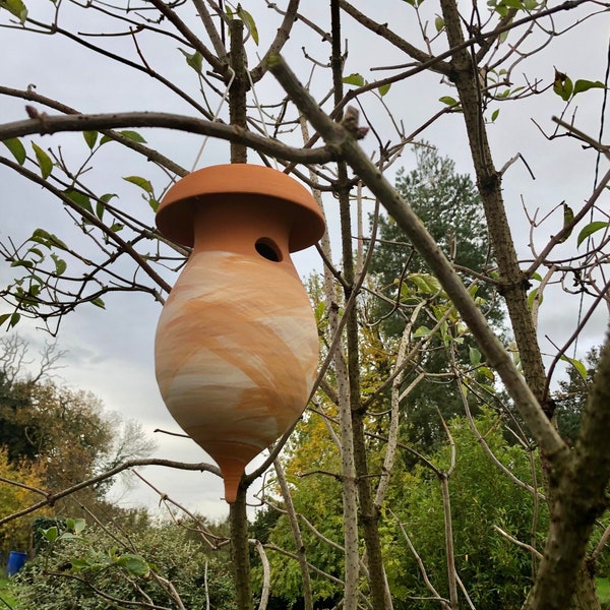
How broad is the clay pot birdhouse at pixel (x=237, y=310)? Best guess: 0.134 m.
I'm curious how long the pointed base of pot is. Best guess, 0.041 m.
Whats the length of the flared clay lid My estimate is 0.149 m.
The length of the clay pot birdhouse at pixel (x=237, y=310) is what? About 0.308 m.
